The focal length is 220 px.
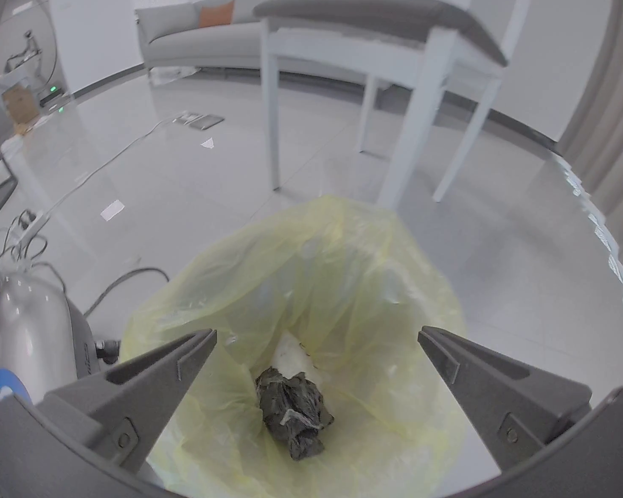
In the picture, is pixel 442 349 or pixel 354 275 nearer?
pixel 442 349

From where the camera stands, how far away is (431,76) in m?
0.164

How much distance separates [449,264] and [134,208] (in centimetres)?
88.3

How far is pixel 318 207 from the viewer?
0.763ft

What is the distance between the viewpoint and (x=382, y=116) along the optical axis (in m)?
1.000

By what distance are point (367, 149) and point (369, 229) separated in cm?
69.5

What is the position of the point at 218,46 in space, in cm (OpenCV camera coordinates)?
(-65.8, -137.4, 106.5)

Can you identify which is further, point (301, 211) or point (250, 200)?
point (250, 200)

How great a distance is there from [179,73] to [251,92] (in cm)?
118.7

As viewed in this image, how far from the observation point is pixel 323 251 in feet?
0.683

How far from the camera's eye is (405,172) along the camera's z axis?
0.263 meters

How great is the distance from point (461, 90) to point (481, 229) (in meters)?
1.492

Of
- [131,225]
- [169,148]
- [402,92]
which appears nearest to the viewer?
[131,225]

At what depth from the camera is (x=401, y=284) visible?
177 mm

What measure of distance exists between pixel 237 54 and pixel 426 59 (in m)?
1.554

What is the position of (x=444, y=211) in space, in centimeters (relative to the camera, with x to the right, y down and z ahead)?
(40.4, -10.6, 59.6)

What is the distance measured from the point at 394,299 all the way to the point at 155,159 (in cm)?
91.9

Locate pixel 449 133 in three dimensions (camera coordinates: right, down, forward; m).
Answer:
(0.758, -0.612, 0.965)

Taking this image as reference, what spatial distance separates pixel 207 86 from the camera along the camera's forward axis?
125.2 centimetres

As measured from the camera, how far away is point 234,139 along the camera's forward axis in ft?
2.557

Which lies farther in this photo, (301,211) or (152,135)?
(152,135)

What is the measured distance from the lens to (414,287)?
172 mm

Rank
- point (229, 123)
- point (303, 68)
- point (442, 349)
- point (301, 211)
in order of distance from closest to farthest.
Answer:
point (442, 349) → point (301, 211) → point (229, 123) → point (303, 68)
